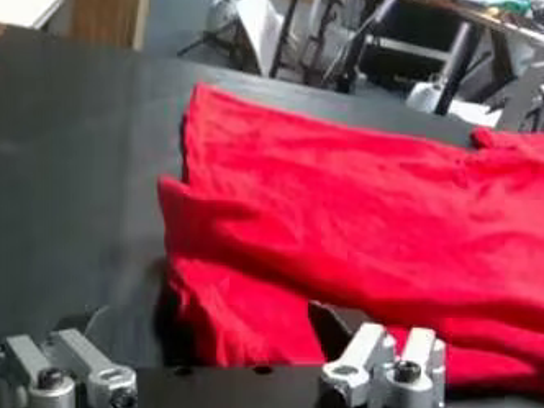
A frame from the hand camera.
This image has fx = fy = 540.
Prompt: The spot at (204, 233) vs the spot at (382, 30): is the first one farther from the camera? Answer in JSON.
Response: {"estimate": false}

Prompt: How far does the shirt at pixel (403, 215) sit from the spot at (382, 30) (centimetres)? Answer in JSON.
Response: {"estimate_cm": 395.4}

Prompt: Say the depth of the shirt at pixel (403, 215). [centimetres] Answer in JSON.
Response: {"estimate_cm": 39.6}

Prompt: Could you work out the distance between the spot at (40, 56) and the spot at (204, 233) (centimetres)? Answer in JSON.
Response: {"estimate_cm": 30.2}

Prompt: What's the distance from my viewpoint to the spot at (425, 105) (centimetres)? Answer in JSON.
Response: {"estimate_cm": 305.4}

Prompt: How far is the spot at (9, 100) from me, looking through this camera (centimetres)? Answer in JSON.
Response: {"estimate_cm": 38.2}

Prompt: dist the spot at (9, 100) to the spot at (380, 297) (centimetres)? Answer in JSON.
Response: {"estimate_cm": 29.7}

